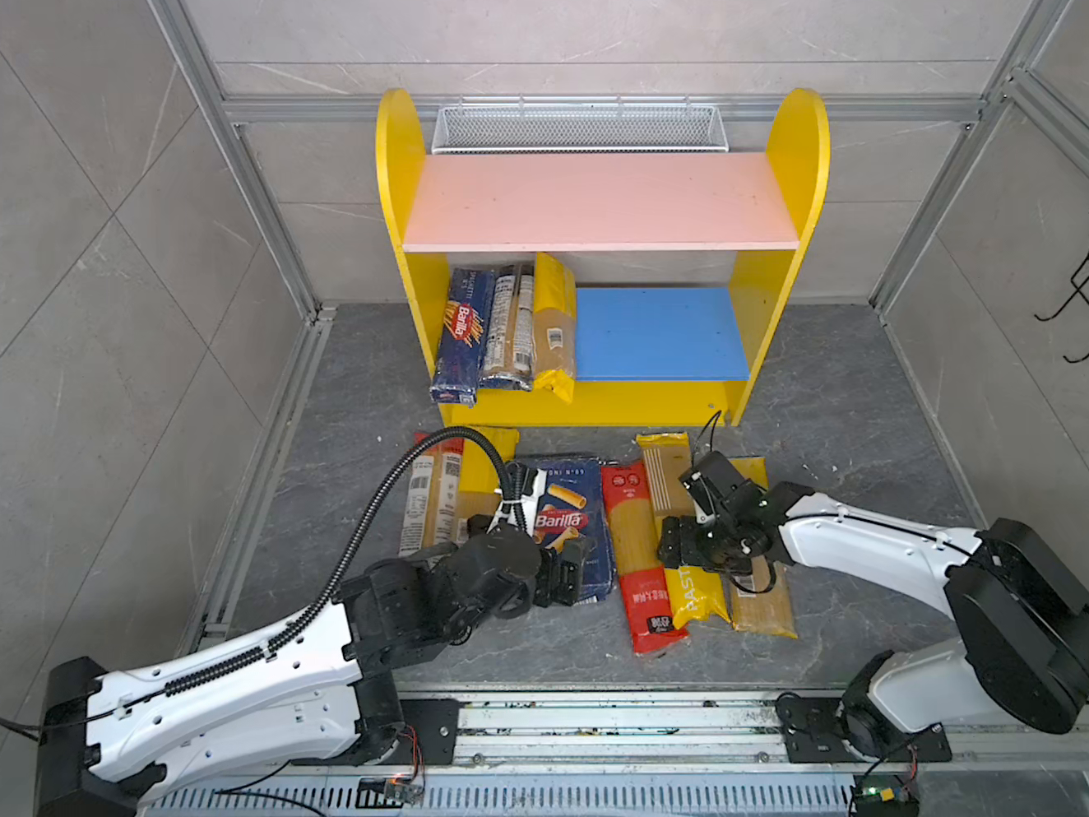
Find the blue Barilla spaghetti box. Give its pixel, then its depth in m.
(460, 355), 0.914 m
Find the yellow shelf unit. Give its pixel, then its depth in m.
(704, 244), 0.732 m
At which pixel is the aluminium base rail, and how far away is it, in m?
(623, 753), 0.741 m
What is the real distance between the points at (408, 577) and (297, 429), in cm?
61.8
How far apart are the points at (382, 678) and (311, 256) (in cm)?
80.1
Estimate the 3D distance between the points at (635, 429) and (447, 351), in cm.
35.1
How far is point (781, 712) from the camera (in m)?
0.760
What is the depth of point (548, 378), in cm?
87.8
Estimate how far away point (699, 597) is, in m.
0.820
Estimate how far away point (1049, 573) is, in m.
0.461
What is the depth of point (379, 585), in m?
0.514
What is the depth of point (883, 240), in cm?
115.5
